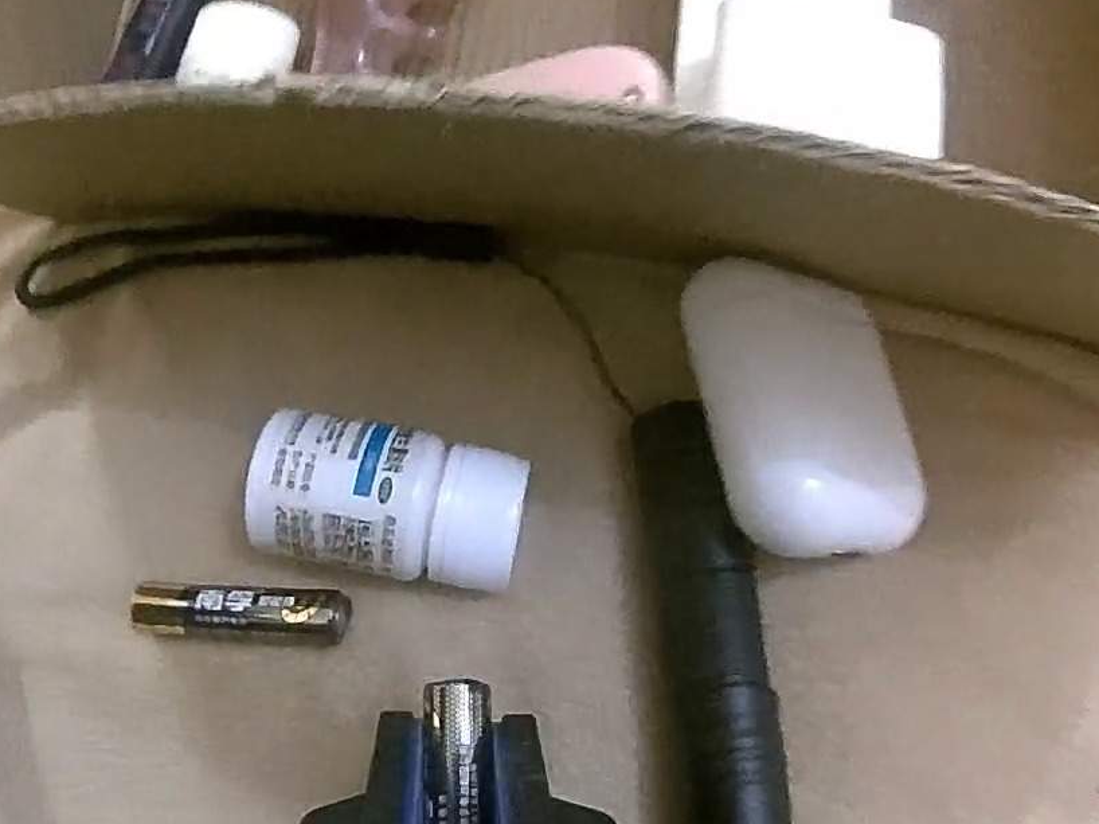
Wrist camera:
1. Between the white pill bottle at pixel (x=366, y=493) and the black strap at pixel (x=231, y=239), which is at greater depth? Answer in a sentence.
Of the white pill bottle at pixel (x=366, y=493) and the black strap at pixel (x=231, y=239), the one with the larger depth is the black strap.
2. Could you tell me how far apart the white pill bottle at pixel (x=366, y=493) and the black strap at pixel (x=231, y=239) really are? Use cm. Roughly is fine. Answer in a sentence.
The estimated distance from the black strap at pixel (x=231, y=239) to the white pill bottle at pixel (x=366, y=493) is 8 centimetres.
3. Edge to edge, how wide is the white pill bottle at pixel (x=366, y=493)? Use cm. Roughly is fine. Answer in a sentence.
A grasp on the white pill bottle at pixel (x=366, y=493) requires a jaw opening of about 3 centimetres.
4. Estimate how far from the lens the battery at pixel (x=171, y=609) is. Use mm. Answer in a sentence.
From the lens, the battery at pixel (x=171, y=609) is about 158 millimetres away.
